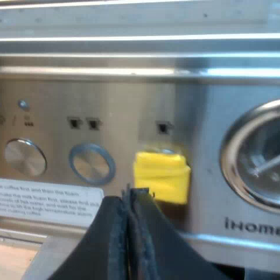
- Determine whether the yellow button at (x=161, y=175) is wider than 10 millimeters. Return JSON.
- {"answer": true}
